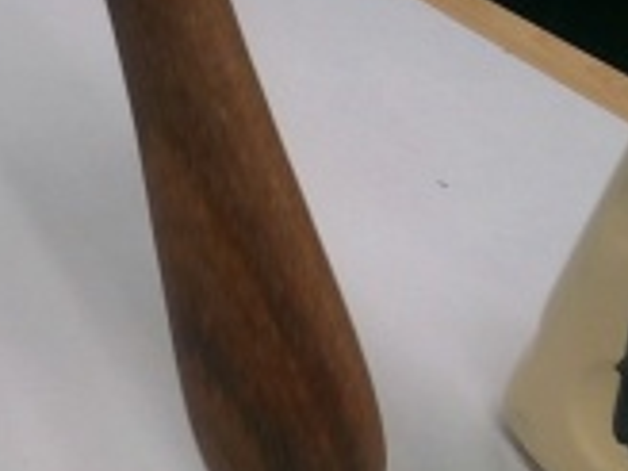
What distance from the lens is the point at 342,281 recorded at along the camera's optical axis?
319mm

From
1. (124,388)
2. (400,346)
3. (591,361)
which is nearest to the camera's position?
(591,361)

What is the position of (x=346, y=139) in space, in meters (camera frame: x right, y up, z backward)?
(0.014, 0.046, -0.406)

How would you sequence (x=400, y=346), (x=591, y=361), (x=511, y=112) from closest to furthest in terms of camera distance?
1. (x=591, y=361)
2. (x=400, y=346)
3. (x=511, y=112)

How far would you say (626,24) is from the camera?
1.56 m

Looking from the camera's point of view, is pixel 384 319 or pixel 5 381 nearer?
pixel 5 381

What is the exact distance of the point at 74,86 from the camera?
394 millimetres

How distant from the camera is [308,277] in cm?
13.4

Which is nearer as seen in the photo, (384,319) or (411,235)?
(384,319)

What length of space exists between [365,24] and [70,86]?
20.7cm

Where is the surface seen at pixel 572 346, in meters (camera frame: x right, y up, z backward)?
(0.067, -0.029, -0.238)

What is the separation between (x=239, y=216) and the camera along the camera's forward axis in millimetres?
130

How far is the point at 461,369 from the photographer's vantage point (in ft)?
0.96

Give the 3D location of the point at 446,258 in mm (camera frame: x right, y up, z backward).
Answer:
(50, -9, -344)

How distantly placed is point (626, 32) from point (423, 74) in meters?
1.21

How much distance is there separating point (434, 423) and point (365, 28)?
12.13 inches

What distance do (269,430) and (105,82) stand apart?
1.002 feet

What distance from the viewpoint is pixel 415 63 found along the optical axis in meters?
0.49

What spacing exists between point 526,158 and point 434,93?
0.07 meters

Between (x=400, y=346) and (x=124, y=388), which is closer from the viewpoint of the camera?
(x=124, y=388)

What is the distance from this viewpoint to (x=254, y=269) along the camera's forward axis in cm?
13.1

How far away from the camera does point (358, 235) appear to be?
13.56 inches

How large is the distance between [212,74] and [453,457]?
0.17 meters
